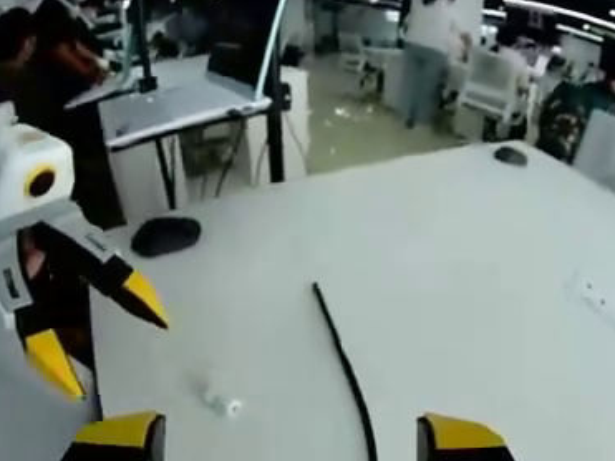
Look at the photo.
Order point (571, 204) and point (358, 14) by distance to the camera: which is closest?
Point (571, 204)
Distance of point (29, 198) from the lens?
About 7.1 in
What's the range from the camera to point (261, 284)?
About 15.9 in
